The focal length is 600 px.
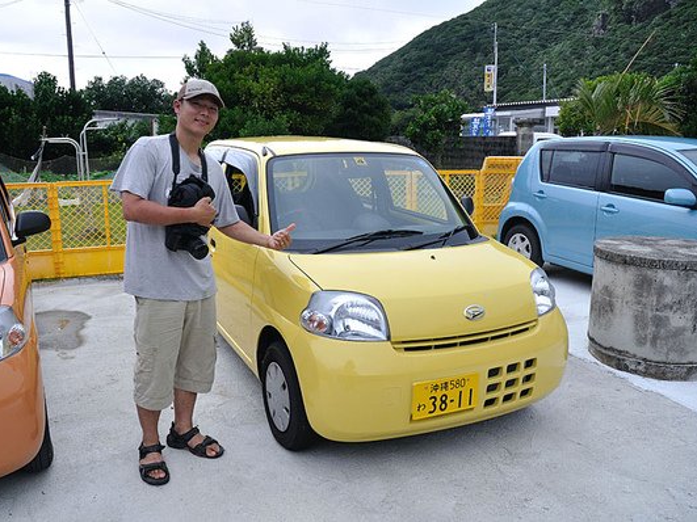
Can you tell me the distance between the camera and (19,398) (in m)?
2.40

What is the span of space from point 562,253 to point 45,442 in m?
5.06

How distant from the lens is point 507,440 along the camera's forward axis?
3251mm

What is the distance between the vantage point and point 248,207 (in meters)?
3.68

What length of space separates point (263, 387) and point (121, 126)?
2704cm

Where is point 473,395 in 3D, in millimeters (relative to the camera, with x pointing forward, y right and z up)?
(2872, 597, -644)

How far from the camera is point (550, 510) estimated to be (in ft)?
8.67

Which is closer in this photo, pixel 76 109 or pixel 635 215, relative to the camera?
pixel 635 215

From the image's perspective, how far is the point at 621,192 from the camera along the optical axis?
18.6ft

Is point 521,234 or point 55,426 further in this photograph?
point 521,234

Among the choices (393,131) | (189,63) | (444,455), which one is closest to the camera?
(444,455)

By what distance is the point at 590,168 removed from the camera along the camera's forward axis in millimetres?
6030

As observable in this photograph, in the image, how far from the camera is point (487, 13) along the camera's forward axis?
51437 mm

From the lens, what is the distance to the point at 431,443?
3.19 meters

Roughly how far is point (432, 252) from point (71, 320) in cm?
365

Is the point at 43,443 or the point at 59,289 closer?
the point at 43,443

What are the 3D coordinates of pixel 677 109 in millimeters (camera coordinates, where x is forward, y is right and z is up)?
(9477, 5189, 2387)

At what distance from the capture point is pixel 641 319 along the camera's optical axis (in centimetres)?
405

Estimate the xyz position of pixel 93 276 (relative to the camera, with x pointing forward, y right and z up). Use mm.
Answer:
(6888, -2936, -175)

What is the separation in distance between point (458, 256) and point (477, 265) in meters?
0.13

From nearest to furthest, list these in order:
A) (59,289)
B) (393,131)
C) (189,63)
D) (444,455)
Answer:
(444,455) → (59,289) → (189,63) → (393,131)

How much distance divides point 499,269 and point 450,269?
0.30 metres

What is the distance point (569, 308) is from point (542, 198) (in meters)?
1.39
